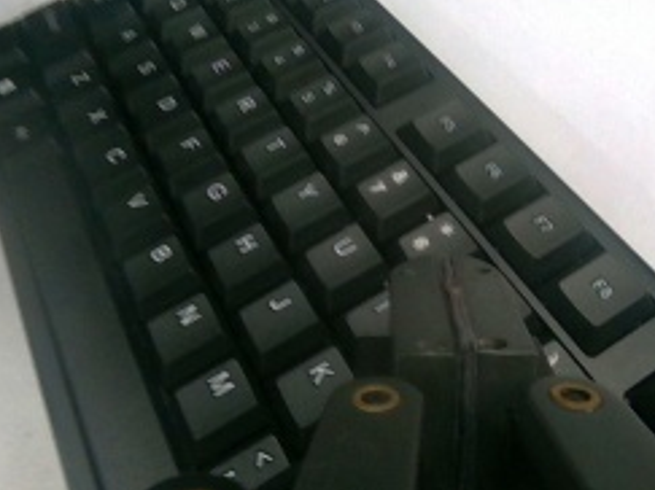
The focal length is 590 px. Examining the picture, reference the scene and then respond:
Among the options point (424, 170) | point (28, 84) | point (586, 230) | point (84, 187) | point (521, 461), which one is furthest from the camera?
point (28, 84)

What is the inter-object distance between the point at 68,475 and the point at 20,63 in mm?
134

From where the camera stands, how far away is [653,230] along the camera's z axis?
146 millimetres

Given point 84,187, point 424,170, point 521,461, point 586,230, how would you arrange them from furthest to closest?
point 84,187 → point 424,170 → point 586,230 → point 521,461

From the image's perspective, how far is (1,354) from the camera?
161 millimetres

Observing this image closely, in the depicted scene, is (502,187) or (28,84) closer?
(502,187)

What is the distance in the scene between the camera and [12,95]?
190 millimetres

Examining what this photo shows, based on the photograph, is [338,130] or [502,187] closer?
[502,187]

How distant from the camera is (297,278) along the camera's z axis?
13.7 centimetres

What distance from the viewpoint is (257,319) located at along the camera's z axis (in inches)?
5.06

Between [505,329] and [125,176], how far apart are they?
0.385 ft

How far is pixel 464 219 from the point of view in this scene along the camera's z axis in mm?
134

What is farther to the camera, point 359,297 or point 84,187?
point 84,187

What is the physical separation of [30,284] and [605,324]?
0.446ft

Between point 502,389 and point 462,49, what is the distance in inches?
5.83

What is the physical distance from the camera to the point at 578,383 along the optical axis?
6.8cm

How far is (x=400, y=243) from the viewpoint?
131mm

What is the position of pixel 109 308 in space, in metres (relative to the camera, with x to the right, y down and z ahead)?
(-0.050, 0.015, 0.140)

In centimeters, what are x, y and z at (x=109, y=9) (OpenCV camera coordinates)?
(-7.1, -7.7, 20.3)

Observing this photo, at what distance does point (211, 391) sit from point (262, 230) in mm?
40

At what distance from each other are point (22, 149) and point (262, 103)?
7.0 centimetres

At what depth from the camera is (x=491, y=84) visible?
182 mm

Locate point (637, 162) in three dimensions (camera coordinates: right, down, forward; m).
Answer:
(0.087, -0.023, 0.158)
